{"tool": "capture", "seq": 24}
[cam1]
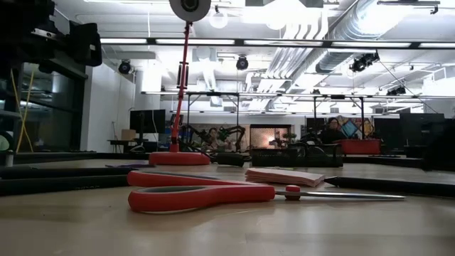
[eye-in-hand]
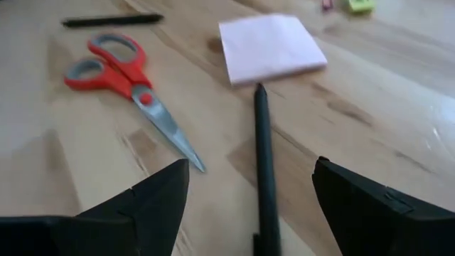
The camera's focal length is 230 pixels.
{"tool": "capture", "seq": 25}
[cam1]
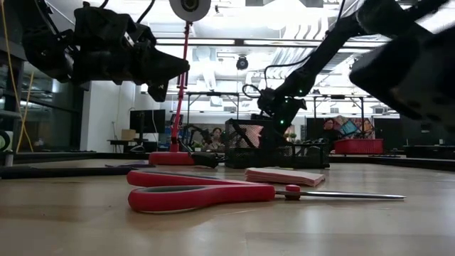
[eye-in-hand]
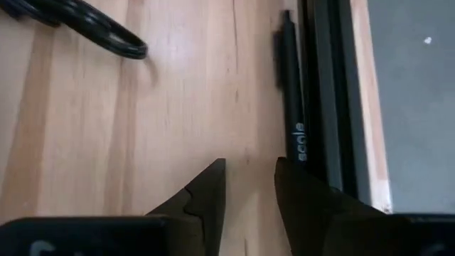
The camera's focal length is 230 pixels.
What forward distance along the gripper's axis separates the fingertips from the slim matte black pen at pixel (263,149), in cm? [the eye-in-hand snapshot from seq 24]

2.5

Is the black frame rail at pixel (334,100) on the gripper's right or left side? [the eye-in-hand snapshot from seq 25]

right

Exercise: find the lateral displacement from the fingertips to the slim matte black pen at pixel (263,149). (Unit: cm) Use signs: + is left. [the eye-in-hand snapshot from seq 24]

-0.8

